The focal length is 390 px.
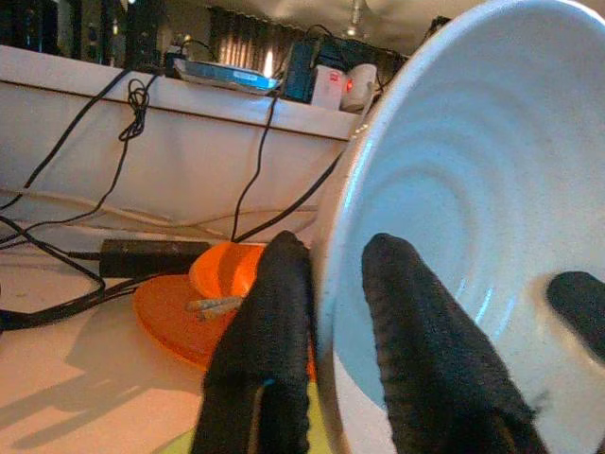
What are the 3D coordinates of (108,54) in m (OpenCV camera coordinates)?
(-0.253, -0.229, 0.493)

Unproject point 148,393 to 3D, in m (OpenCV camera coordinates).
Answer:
(-0.115, 0.123, 0.285)

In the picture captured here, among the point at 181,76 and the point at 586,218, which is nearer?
the point at 586,218

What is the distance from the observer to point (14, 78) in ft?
1.413

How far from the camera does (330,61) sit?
0.571 metres

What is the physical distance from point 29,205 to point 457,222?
20.33 inches

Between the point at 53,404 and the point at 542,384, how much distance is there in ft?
0.976

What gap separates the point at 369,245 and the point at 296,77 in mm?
527

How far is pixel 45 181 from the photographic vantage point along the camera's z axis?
0.477m

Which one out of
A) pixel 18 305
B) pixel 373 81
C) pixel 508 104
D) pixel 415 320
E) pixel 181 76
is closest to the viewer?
pixel 415 320

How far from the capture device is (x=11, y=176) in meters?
0.466

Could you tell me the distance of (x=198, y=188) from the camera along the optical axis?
527 millimetres

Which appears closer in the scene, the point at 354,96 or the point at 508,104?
the point at 508,104

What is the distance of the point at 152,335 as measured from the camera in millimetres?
328

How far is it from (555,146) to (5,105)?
0.555 metres

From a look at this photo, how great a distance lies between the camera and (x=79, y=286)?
42.4cm

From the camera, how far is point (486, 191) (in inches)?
6.22

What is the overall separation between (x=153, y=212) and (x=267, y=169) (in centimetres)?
16.6

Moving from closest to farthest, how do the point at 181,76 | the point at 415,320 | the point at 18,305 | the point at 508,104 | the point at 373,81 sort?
1. the point at 415,320
2. the point at 508,104
3. the point at 18,305
4. the point at 181,76
5. the point at 373,81

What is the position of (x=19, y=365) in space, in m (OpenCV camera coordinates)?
(-0.217, 0.104, 0.291)

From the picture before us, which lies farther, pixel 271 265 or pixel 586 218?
pixel 586 218

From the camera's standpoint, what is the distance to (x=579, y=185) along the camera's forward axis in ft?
0.510

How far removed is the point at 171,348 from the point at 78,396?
0.071 m
